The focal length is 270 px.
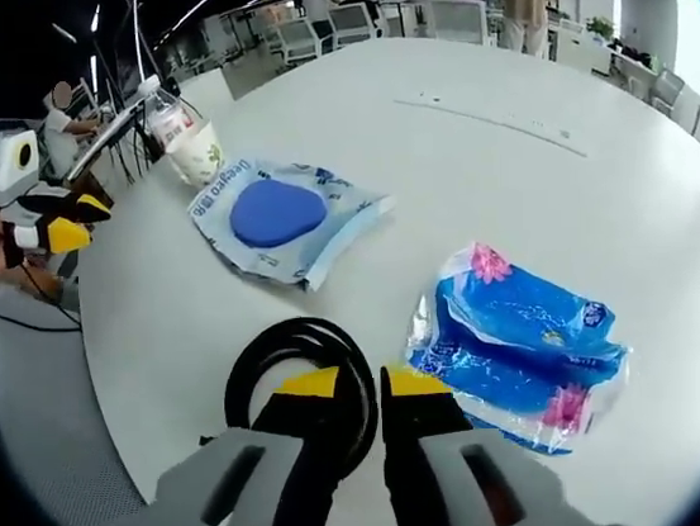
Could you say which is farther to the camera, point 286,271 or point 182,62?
point 182,62

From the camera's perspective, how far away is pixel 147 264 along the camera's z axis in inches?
10.29

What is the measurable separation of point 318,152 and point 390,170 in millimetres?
100

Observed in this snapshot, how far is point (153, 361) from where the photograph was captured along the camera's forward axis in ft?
0.602

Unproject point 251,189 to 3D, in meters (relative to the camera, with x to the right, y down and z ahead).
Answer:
(-0.107, -0.078, 0.268)

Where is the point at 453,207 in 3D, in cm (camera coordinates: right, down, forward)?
(8.8, -4.7, 21.3)

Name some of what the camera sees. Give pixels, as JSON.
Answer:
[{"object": "black cable coil", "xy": [241, 391]}]

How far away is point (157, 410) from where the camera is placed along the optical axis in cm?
15.6

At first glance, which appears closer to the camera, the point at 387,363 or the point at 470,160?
the point at 387,363

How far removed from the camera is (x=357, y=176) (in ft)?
0.854

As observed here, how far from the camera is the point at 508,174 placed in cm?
22.3

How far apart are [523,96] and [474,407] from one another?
465 millimetres

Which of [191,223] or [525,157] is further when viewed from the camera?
[191,223]

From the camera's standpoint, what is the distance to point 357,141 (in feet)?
0.988

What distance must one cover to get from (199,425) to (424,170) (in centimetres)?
29.8

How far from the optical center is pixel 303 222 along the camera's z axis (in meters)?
0.222

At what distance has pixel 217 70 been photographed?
4.605 feet

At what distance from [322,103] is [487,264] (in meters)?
0.389
